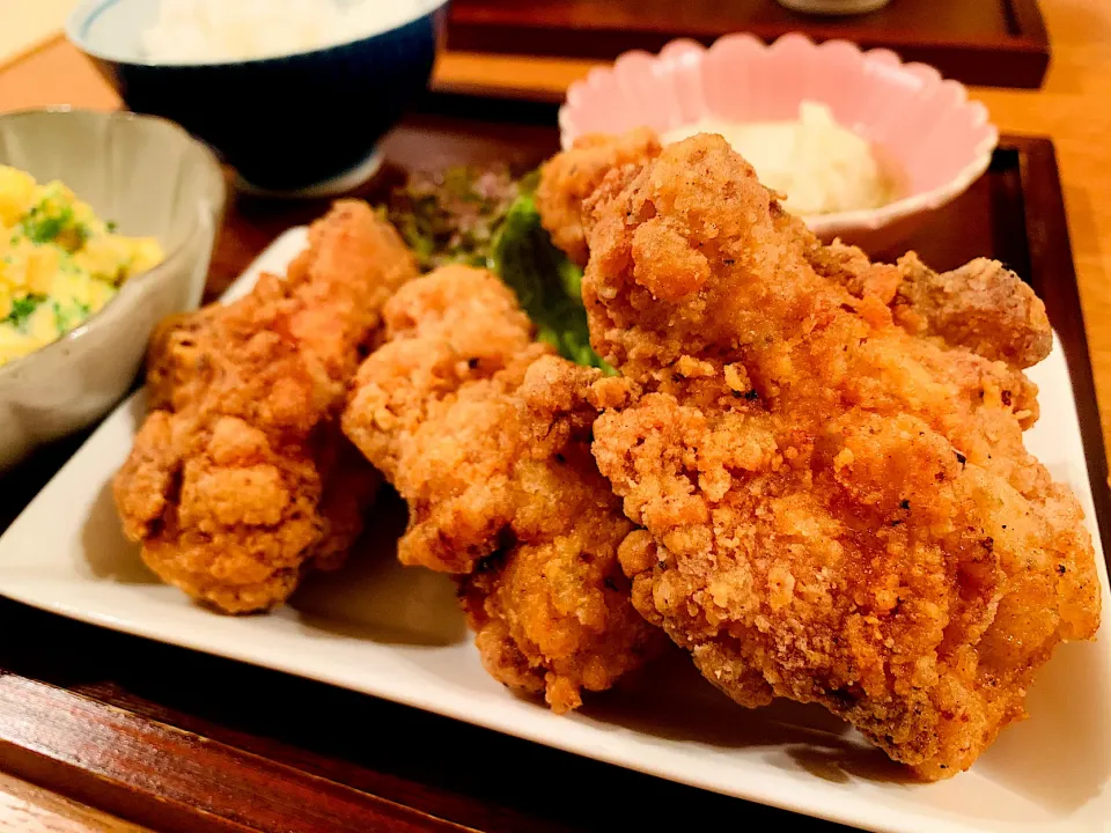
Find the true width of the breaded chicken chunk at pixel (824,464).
Best guess: 7 centimetres.

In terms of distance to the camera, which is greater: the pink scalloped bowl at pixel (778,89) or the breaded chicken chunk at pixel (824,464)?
The pink scalloped bowl sits farther back.

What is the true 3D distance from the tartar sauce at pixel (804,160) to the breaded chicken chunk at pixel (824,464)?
Roughly 11 centimetres.

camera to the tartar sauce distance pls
Close to 25 centimetres.

